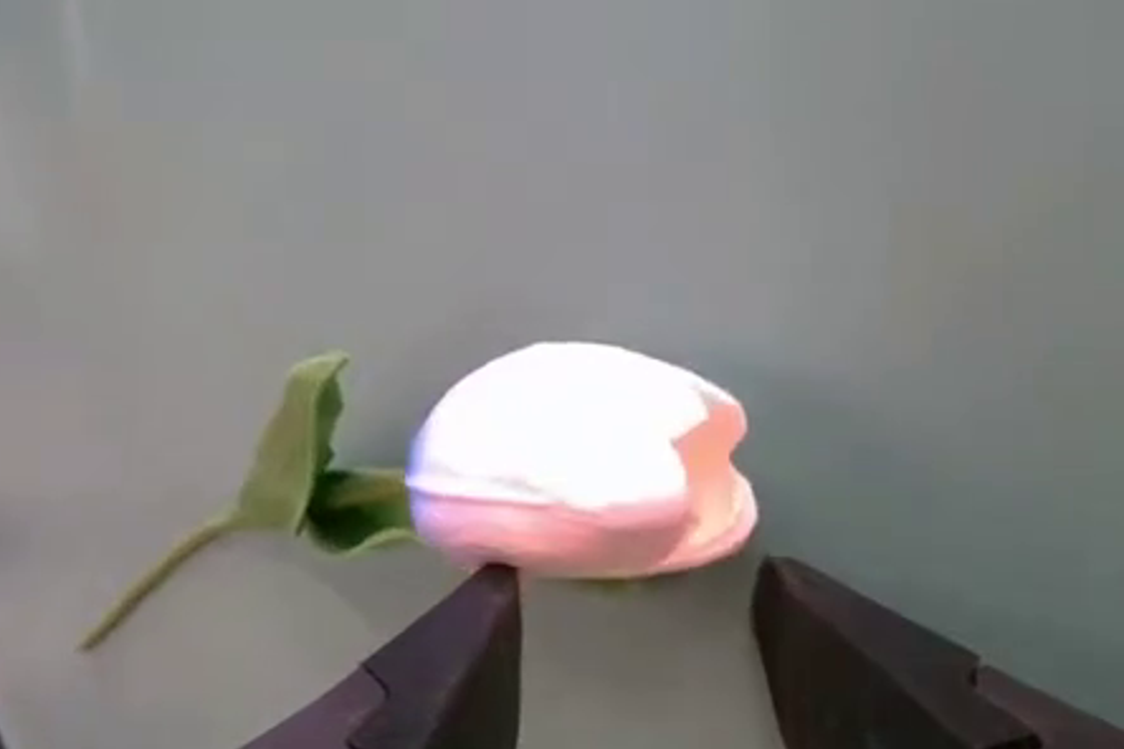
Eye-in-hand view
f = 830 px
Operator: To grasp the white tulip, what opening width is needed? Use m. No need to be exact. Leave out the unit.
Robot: 0.04
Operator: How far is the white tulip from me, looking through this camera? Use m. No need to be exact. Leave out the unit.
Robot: 0.10
